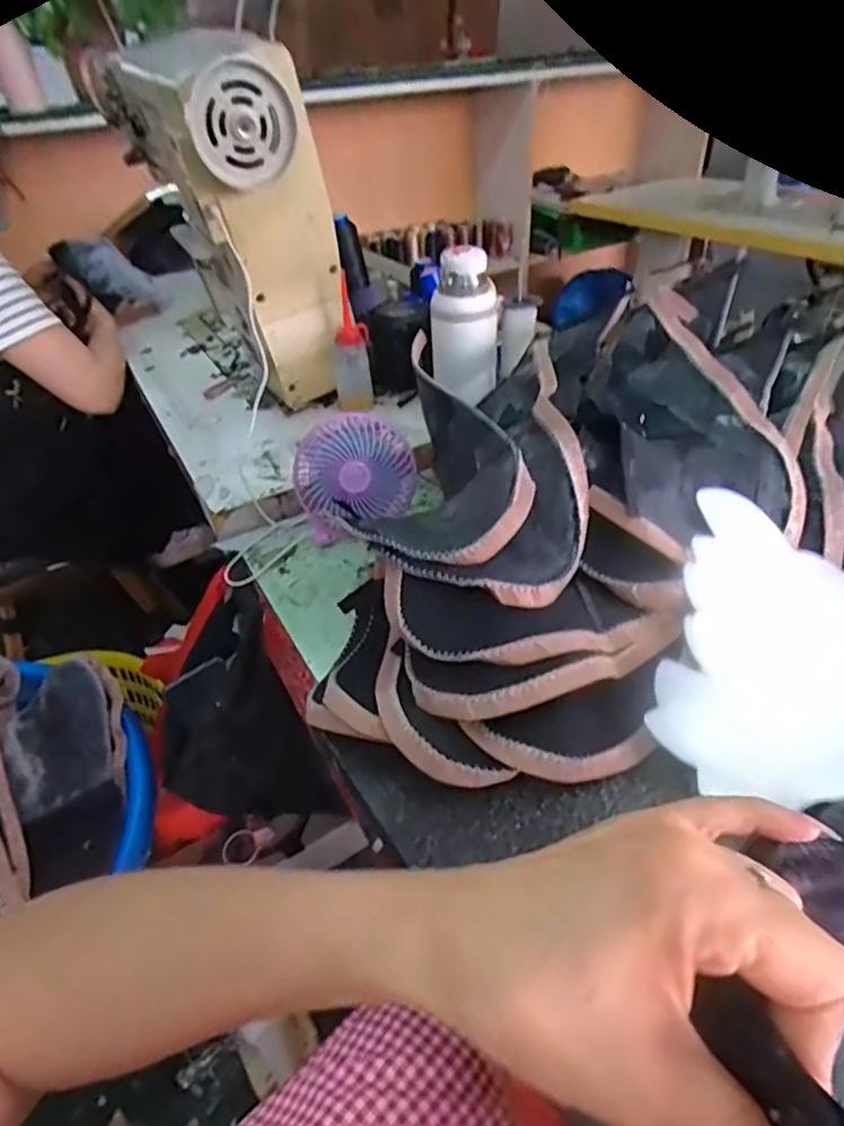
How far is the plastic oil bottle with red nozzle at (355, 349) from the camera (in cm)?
88.7
